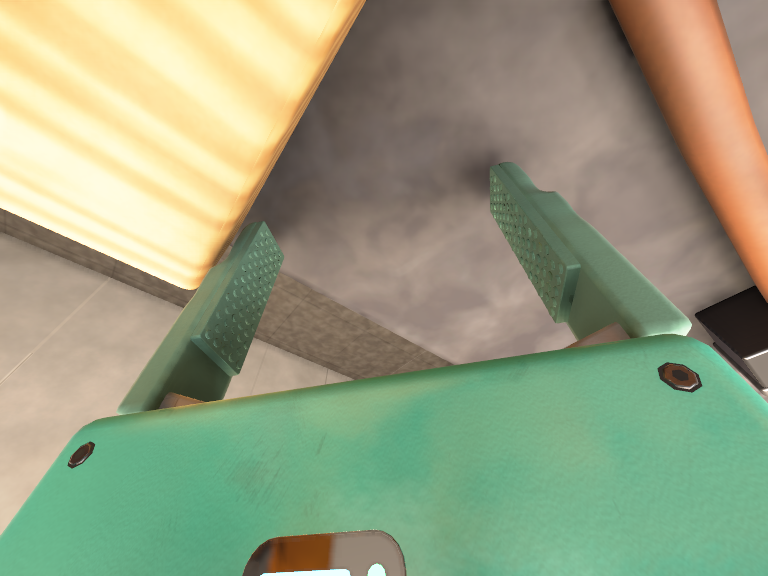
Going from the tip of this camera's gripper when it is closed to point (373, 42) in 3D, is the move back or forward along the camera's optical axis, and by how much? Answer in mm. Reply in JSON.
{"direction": "back", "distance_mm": 33}

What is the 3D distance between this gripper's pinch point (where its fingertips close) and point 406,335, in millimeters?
105

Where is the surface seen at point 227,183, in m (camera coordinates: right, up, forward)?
(-0.050, 0.034, 0.098)

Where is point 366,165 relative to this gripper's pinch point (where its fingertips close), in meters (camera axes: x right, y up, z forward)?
(-0.005, 0.022, -0.004)

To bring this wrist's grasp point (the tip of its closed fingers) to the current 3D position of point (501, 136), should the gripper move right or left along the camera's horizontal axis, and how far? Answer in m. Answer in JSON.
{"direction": "right", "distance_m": 0.054}

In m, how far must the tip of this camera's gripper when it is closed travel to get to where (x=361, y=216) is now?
0.016

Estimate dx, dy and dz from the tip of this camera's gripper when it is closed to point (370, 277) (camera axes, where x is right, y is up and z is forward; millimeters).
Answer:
(-5, -27, 40)

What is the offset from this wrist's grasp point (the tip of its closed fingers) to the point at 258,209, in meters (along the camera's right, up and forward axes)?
(-0.060, 0.006, 0.011)

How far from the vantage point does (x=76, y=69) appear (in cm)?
7.8

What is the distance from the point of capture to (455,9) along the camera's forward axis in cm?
10.3

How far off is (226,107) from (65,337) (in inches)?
59.18

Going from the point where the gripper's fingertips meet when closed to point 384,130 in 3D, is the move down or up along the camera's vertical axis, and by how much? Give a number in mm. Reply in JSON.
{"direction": "up", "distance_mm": 33}

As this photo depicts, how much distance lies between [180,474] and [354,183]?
4.96 inches

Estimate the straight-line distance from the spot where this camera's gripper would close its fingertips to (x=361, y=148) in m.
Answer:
0.030

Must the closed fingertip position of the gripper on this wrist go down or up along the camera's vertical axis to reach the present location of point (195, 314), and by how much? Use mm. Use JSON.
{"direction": "down", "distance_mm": 42}

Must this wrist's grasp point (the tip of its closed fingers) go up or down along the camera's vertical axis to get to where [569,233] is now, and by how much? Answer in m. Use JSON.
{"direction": "down", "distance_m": 0.019}

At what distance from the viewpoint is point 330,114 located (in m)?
0.125

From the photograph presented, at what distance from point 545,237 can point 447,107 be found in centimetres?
7.2

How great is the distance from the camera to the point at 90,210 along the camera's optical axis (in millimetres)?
104

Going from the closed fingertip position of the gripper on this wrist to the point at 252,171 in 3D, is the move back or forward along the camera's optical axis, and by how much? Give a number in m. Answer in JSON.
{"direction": "back", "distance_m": 0.046}
